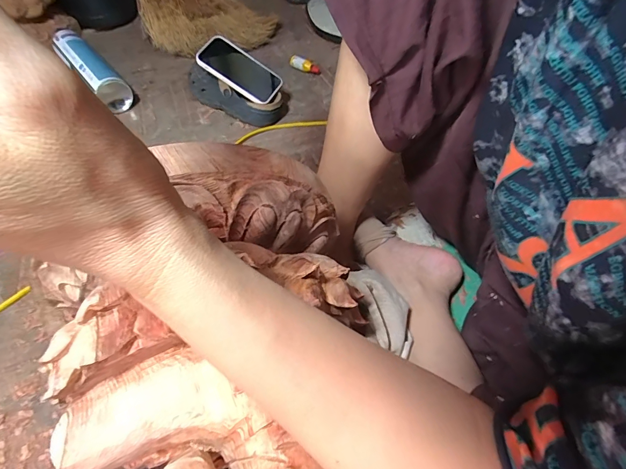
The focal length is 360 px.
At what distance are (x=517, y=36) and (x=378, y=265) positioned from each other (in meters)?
0.271

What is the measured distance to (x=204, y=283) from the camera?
12.9cm

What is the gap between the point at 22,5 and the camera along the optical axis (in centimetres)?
73.4

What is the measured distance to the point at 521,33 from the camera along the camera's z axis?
0.780ft

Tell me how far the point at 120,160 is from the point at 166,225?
26 millimetres

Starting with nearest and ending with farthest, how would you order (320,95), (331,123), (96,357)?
1. (96,357)
2. (331,123)
3. (320,95)

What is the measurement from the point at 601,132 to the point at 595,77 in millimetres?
31

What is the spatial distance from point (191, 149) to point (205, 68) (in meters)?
0.502

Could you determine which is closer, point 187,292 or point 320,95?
point 187,292

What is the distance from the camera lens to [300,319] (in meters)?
0.147

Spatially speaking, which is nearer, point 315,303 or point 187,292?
point 187,292

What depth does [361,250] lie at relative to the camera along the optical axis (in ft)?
1.504

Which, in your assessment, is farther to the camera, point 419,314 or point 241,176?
point 419,314

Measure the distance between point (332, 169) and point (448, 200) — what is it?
0.126m

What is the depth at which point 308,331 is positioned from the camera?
14.6cm

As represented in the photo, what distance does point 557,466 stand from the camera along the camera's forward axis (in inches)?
5.66

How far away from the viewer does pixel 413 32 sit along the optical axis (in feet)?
0.825

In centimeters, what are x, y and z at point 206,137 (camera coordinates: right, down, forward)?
(-20.1, -18.3, 68.5)

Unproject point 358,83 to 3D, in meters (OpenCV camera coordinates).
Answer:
(0.040, -0.133, 0.319)

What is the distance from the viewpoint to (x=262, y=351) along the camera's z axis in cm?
13.6

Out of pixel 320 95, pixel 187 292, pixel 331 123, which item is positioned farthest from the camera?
pixel 320 95

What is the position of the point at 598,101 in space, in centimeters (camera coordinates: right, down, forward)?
(15.8, -7.4, 20.1)

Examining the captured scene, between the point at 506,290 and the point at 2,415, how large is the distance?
53.2cm
